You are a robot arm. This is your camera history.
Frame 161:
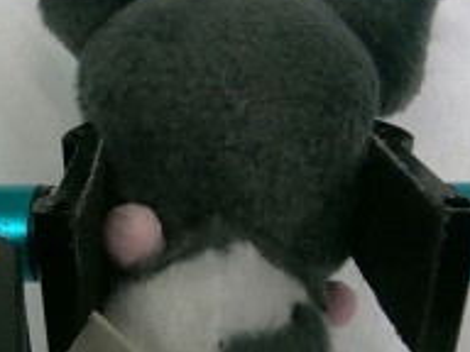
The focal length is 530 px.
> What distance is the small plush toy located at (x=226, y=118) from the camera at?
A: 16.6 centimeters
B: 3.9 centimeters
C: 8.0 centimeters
C
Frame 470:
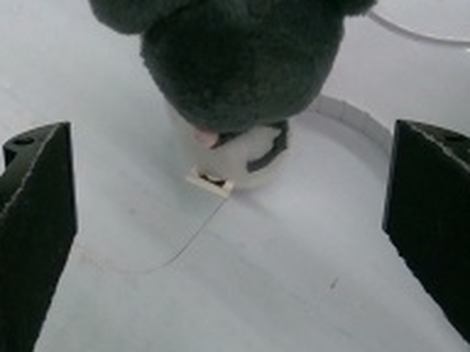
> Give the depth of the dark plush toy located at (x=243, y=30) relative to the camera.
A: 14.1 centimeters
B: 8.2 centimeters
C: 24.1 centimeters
A
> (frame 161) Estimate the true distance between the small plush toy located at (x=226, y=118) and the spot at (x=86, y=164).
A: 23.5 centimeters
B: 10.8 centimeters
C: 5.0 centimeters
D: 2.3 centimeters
D
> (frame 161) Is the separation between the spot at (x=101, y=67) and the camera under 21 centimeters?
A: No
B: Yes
B
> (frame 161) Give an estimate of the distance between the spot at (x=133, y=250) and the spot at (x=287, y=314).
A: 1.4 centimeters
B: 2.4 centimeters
B
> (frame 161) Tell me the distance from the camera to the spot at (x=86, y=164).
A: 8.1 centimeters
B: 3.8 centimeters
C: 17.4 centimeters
A
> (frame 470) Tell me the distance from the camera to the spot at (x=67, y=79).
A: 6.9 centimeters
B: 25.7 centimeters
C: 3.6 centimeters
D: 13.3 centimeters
B
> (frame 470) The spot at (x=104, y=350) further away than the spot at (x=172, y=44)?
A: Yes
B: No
A
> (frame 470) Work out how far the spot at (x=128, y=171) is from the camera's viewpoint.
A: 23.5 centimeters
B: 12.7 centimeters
A
